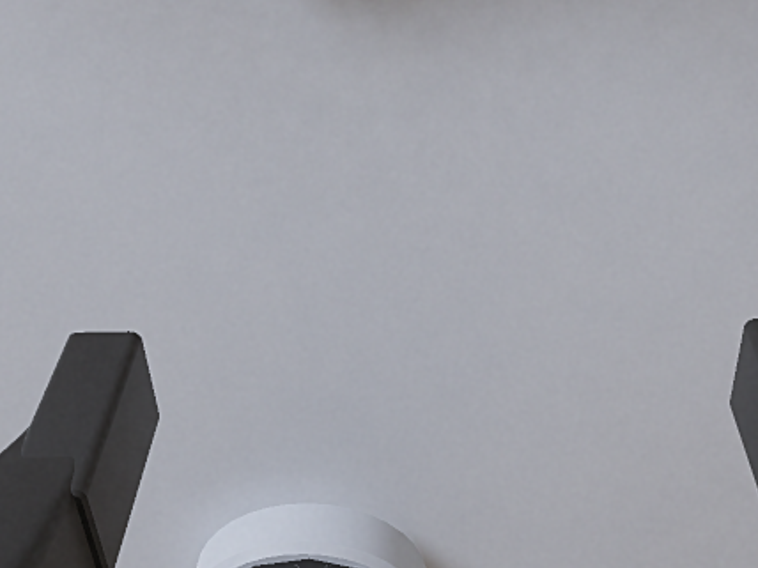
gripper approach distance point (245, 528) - 14.2 centimeters
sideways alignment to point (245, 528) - Left 7.5 centimeters
